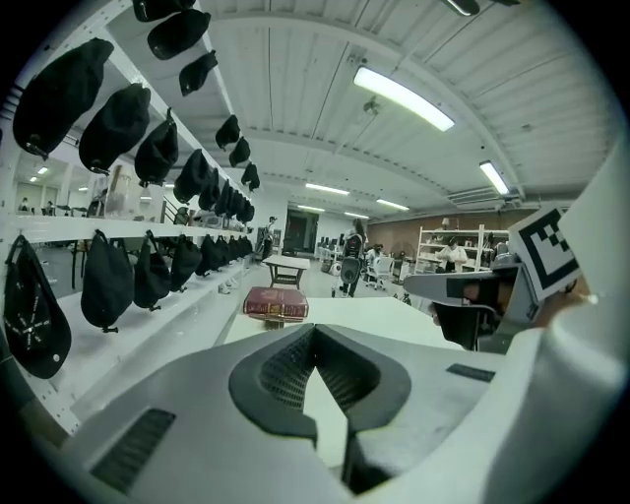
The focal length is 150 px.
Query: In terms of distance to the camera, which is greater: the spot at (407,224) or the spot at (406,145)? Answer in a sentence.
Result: The spot at (407,224) is more distant.
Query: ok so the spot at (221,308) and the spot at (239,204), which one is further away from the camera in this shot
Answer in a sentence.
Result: The spot at (221,308) is the farther one.
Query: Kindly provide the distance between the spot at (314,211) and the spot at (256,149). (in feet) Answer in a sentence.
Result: The distance is about 9.2 feet.
